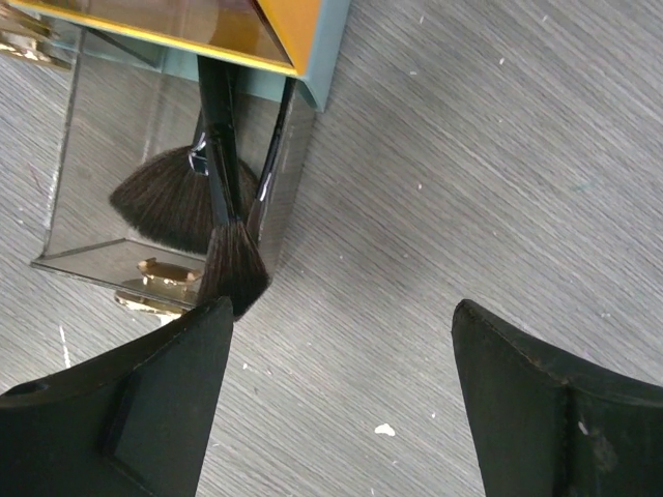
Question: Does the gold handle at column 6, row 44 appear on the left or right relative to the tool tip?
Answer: left

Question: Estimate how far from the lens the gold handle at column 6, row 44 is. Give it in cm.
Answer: 17.3 centimetres

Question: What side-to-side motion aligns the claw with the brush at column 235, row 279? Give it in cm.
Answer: 3.7 centimetres to the left

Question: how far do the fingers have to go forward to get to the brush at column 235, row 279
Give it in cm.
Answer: 1.5 centimetres

